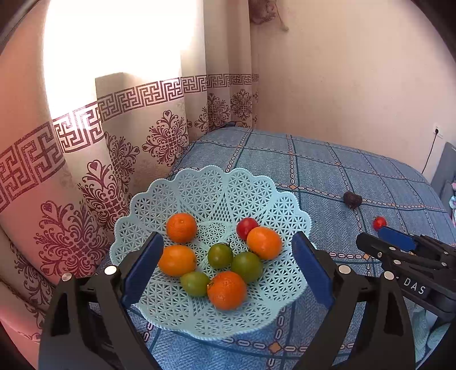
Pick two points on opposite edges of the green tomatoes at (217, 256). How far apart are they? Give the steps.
Physical span ≈ 2.8 cm
Edge pixels: (207, 259), (233, 252)
Span in pixels = √((233 - 207)² + (259 - 252)²) = 27 px
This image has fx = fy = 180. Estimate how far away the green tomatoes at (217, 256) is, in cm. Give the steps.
Distance = focal length × physical span / span in pixels = 180 × 2.8 / 27 = 18.7 cm
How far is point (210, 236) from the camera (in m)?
0.219
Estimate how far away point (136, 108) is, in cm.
30.3
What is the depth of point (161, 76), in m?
0.290
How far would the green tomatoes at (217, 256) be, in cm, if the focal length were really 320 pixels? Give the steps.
Distance = focal length × physical span / span in pixels = 320 × 2.8 / 27 = 33.2 cm
